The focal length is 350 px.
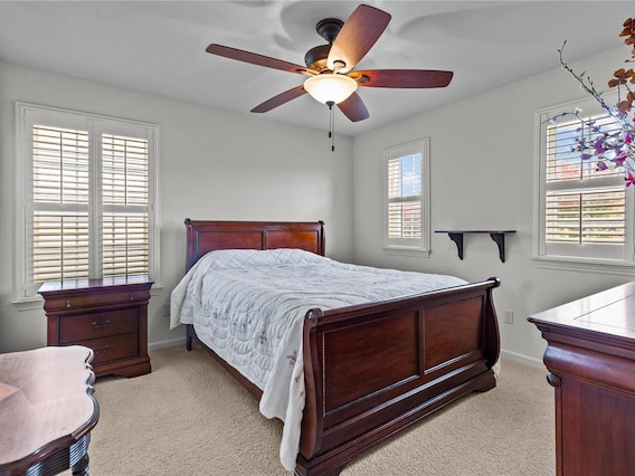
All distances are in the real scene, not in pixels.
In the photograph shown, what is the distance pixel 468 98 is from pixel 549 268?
185 cm

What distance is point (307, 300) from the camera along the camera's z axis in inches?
80.3

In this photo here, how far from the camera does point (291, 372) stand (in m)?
1.84

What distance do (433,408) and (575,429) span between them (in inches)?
60.7

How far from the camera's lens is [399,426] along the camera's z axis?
208 centimetres

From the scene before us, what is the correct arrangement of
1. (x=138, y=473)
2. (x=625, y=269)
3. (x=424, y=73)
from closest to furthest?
(x=138, y=473) < (x=424, y=73) < (x=625, y=269)

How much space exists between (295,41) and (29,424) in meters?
2.55

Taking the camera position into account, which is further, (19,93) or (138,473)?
(19,93)

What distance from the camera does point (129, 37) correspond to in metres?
2.58

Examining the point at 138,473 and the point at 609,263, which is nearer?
the point at 138,473

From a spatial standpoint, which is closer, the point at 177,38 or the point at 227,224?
the point at 177,38

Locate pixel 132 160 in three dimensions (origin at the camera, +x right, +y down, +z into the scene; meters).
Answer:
(-1.85, -0.78, 3.55)

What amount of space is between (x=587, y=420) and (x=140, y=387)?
9.64 feet

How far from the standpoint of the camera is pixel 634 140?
1006 mm

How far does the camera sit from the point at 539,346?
10.1 ft

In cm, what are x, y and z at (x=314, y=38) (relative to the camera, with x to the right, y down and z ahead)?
(-2, -140, 248)

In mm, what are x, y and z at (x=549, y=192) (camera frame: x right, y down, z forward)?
(2018, -394, 3033)

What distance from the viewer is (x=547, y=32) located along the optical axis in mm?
2427

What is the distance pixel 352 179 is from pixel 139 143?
2844 millimetres

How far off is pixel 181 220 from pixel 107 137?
104 cm

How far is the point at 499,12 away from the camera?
222 cm

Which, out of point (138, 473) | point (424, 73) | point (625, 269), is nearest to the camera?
point (138, 473)

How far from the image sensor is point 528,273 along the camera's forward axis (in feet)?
10.4
